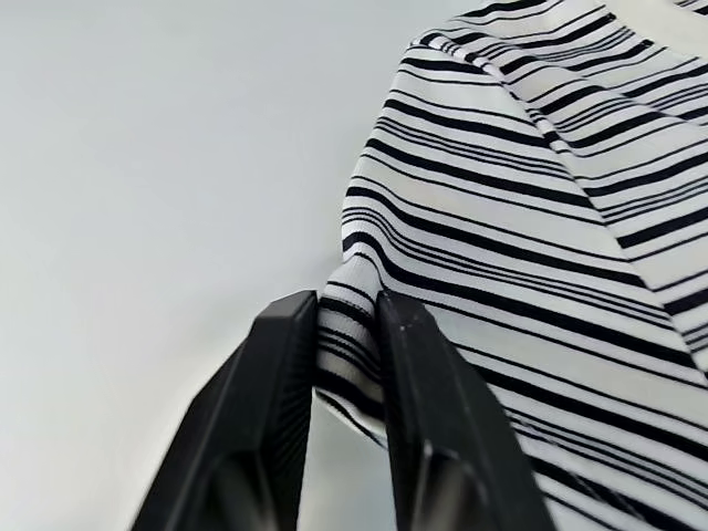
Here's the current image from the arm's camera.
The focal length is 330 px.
the surface at column 641, row 214/the surface at column 418, row 60 closer to camera	the surface at column 641, row 214
the surface at column 579, row 355 vs the surface at column 268, row 355 nearer	the surface at column 268, row 355
less depth (the surface at column 405, row 313 vs the surface at column 591, row 122)	the surface at column 405, row 313
camera range to the surface at column 672, row 272	10.7 centimeters
the surface at column 579, row 355 distance from the surface at column 405, row 313	6.1 centimeters
